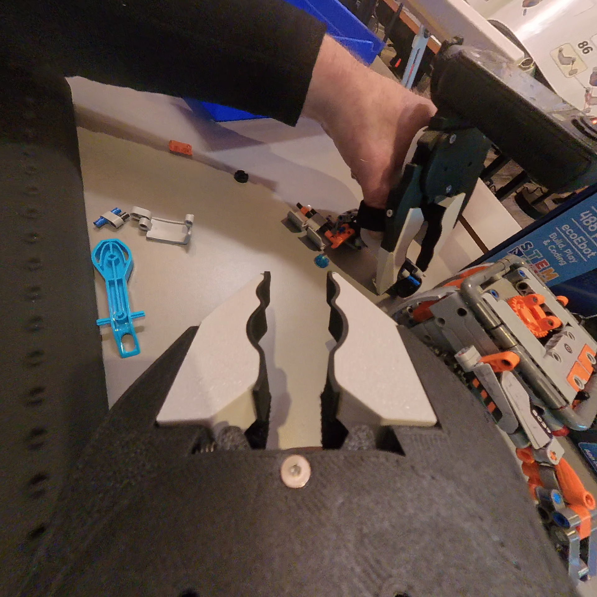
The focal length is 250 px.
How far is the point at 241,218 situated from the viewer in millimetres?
270

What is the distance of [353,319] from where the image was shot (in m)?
0.096

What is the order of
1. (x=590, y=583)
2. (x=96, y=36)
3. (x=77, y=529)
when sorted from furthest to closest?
(x=590, y=583) > (x=96, y=36) > (x=77, y=529)

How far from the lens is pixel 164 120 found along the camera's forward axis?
298 mm

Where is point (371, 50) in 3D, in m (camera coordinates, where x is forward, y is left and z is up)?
(0.373, -0.108, 0.369)

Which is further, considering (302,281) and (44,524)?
(302,281)

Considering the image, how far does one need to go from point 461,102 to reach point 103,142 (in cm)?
31.7

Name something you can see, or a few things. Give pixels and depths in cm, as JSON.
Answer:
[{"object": "dark studded mat", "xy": [35, 323], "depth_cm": 15.2}, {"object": "robot model", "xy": [500, 339], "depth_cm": 14.3}]

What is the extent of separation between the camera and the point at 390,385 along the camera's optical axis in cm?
7.1

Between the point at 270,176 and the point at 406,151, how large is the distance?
16.9cm

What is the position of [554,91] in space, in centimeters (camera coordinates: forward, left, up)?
(22.3, -22.8, 18.4)

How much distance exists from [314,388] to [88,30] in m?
0.312

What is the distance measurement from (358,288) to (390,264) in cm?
4.8

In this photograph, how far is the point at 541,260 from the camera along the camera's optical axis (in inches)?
10.39

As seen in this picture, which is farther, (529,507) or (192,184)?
(192,184)

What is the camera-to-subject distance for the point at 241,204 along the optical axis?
279 millimetres

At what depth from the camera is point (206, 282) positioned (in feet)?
0.730

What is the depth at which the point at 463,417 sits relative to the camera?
63mm
